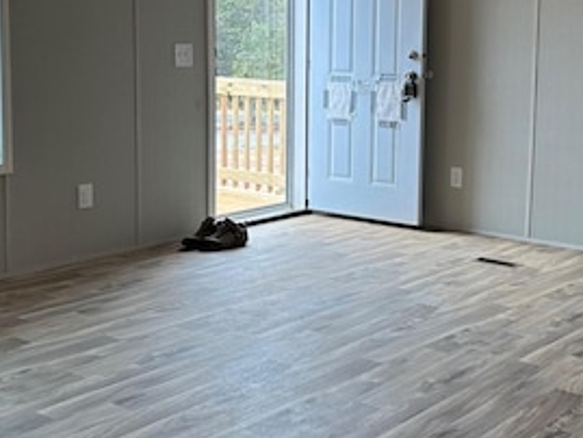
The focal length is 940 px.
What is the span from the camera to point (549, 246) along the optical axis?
5546mm

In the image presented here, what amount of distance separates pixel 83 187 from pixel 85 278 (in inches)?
21.4

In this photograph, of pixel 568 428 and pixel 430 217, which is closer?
pixel 568 428

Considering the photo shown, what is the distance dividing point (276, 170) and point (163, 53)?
173 centimetres

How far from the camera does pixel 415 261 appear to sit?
5206 millimetres

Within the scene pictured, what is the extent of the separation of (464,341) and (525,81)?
2.27 m

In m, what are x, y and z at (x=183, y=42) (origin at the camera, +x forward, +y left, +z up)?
(5.46, 0.62, 1.03)

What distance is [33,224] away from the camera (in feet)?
16.1

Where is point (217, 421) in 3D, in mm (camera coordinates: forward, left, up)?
(3115, 230, -648)

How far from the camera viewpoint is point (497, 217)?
19.1 ft

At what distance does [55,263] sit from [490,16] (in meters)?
2.92

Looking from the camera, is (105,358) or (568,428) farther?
(105,358)

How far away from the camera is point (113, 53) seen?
16.8ft

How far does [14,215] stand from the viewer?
482cm

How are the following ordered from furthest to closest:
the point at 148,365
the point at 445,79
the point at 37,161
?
the point at 445,79 > the point at 37,161 > the point at 148,365

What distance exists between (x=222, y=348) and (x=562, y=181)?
2610mm

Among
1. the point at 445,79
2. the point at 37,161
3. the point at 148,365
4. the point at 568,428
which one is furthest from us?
the point at 445,79

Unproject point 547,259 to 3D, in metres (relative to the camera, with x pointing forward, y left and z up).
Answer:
(5.25, -1.45, -0.23)

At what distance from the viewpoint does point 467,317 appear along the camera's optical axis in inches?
164

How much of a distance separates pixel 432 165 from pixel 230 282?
1.92 m

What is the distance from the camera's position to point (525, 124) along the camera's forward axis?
18.3 ft

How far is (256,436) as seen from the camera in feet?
9.83

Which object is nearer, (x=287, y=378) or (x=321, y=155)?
(x=287, y=378)
